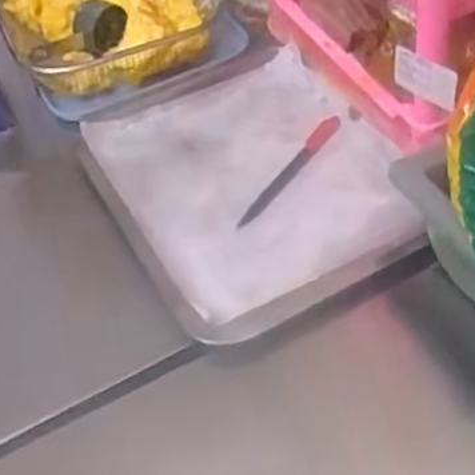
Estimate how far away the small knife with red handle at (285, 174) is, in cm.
69.5
